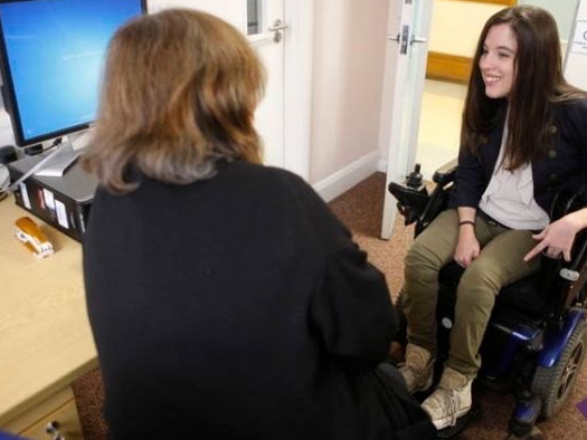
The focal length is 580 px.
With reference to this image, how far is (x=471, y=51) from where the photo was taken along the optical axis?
16.3 feet

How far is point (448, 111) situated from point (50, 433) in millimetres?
3993

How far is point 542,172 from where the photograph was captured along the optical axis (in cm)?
154

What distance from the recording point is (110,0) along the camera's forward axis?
135 cm

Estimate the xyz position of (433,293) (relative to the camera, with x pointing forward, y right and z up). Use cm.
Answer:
(160, 39, -20)

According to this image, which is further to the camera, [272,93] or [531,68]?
[272,93]

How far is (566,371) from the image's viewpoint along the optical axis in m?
1.65

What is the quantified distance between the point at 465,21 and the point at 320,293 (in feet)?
15.7

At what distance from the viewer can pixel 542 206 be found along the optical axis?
1.59m

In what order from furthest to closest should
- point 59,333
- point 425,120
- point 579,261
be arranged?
point 425,120
point 579,261
point 59,333

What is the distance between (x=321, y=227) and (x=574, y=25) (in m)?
2.14

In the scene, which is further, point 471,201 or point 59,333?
point 471,201

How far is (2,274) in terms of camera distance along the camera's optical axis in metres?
1.18

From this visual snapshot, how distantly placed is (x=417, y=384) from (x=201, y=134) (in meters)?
1.12

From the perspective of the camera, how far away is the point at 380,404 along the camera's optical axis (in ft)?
3.23

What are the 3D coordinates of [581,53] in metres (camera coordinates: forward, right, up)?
(2.40, 1.21, 0.70)

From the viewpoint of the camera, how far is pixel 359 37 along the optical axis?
2.83m

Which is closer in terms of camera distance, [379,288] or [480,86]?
[379,288]

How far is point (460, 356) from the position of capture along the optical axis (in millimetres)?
1529

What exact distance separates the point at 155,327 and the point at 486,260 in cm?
102

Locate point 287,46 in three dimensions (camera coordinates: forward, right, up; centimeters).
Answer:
(249, -2, 75)

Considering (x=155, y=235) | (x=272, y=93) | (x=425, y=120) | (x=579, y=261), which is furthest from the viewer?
(x=425, y=120)

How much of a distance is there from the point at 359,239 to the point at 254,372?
1.90m
